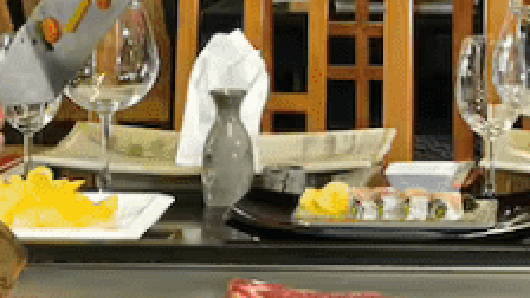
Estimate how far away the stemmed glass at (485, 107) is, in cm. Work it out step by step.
Edge pixels: (464, 39), (494, 198)
True size ≈ 18.5 cm
Size in the image = sqrt((494 - 464)^2 + (198 - 39)^2) = 162 px
Focal length ≈ 2170 px
Distance = focal length * true size / size in the image = 2170 * 18.5 / 162 = 247.8 cm
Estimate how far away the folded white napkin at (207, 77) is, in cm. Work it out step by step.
Edge pixels: (223, 33), (199, 169)
True size ≈ 17.3 cm
Size in the image = sqrt((223 - 199)^2 + (169 - 33)^2) = 138 px
Distance = focal length * true size / size in the image = 2170 * 17.3 / 138 = 272.0 cm
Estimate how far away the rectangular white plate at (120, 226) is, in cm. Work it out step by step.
Edge pixels: (15, 229), (157, 224)
True size ≈ 15.2 cm
Size in the image = sqrt((157 - 15)^2 + (229 - 224)^2) = 142 px
Distance = focal length * true size / size in the image = 2170 * 15.2 / 142 = 232.3 cm
